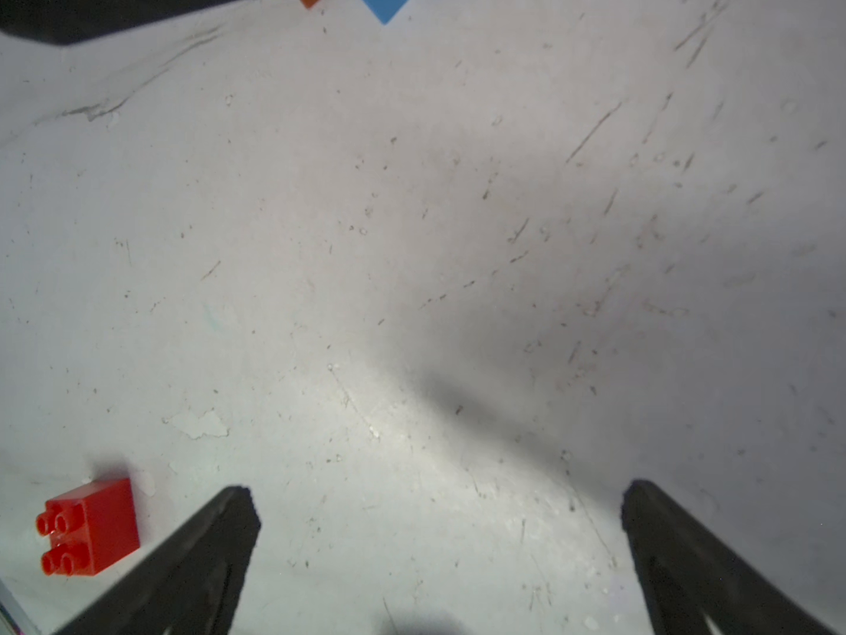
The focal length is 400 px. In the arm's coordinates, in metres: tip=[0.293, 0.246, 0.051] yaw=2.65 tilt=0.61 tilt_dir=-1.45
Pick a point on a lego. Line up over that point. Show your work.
Lego: at (88, 519)
Where the gripper would land: (476, 450)
Gap right in the picture: about -0.173 m
Gap up in the picture: about -0.048 m
Picture right, in the arm's axes = (cos(yaw), sin(yaw)) = (cos(2.65), sin(2.65)) = (-0.882, 0.472)
Picture up, in the arm's axes = (-sin(yaw), cos(yaw)) = (-0.472, -0.882)
Move = gap right * picture right + gap up * picture up = -0.173 * (-0.882, 0.472) + (-0.048) * (-0.472, -0.882) = (0.175, -0.039) m
Target = tip + move = (0.293, 0.246) + (0.175, -0.039) = (0.468, 0.207) m
Distance to move = sqrt(0.175^2 + (-0.039)^2) = 0.179 m
Lined up already (within 0.02 m)? 0.179 >= 0.02, so no
